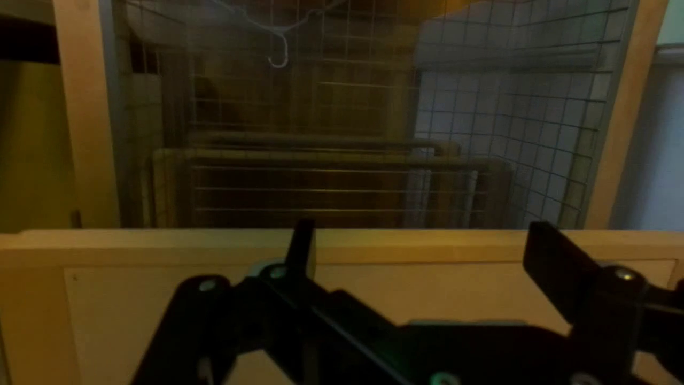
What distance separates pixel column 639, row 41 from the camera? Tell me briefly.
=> Estimated at 42.4 centimeters.
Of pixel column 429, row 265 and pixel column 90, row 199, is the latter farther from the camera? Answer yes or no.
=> Yes.
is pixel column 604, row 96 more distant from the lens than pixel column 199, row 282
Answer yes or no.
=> Yes.
